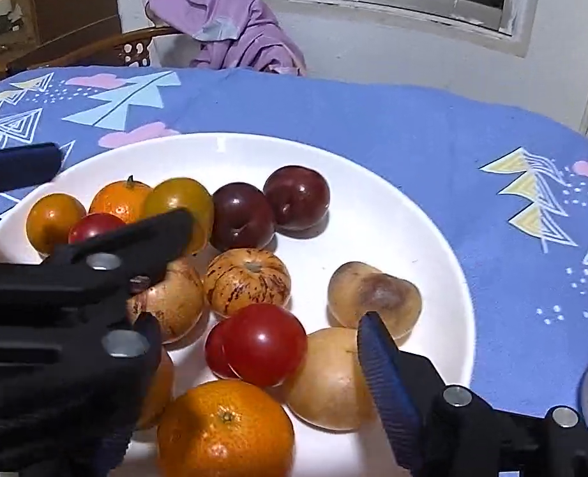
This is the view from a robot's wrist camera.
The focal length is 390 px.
distance the plate at pixel [450, 268] and the red tomato at pixel [265, 344]
No need to be exact. -> roughly 11 cm
Tell me the distance from the viewpoint to the red tomato at pixel [265, 344]. No need to be exact. -> roughly 13 cm
Point [407, 205] — depth? No need to be exact. -> roughly 22 cm
What's the distance from my viewpoint to the plate at pixel [450, 268]? No need to be exact. -> roughly 19 cm
Identify the one closer to the camera: point [96, 177] or point [562, 224]. -> point [96, 177]
Which one is more in the foreground, point [2, 141] or point [146, 71]? -> point [2, 141]
I'd like to know how much farther point [399, 327] is than point [27, 330] from where the camera is. No need to be exact. -> roughly 10 cm
How far does point [2, 141] sit from point [146, 71]? No need to be exact. -> roughly 21 cm
